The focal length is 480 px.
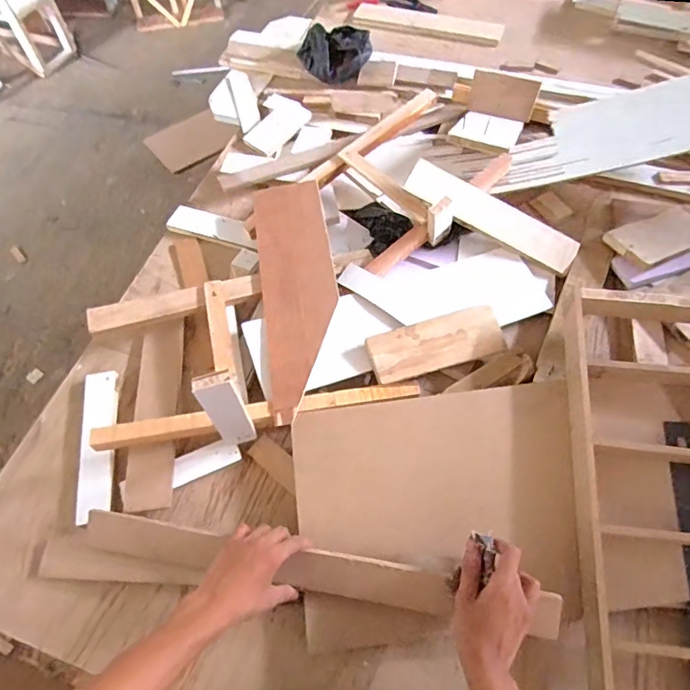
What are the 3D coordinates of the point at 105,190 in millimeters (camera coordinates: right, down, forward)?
(-1017, -656, 2059)

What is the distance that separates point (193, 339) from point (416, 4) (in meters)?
1.19

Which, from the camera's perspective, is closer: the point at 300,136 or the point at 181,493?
the point at 181,493

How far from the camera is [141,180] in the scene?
206.3cm

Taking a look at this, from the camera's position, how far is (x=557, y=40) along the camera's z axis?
128.0cm

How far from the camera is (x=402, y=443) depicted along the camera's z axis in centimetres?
72.2

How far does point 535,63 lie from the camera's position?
49.22 inches

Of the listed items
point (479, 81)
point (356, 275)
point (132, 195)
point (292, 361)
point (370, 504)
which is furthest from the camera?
point (132, 195)

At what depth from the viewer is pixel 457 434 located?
0.71 metres

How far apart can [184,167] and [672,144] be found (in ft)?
5.89

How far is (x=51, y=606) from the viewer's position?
0.66 m

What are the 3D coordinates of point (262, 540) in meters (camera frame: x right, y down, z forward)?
(-0.100, 0.236, 0.586)

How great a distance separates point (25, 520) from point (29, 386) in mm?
1150

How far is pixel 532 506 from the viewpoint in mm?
682

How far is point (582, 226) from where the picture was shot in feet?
3.12

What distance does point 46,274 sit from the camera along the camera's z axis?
1.91 metres

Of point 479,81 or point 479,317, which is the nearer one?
point 479,317

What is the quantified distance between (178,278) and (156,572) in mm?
528

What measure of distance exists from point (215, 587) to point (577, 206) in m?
0.94

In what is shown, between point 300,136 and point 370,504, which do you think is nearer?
point 370,504

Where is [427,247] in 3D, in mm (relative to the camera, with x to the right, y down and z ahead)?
(154, -183, 908)

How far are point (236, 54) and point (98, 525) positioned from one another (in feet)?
3.90

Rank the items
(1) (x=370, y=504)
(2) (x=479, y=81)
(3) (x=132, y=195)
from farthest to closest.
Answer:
(3) (x=132, y=195)
(2) (x=479, y=81)
(1) (x=370, y=504)
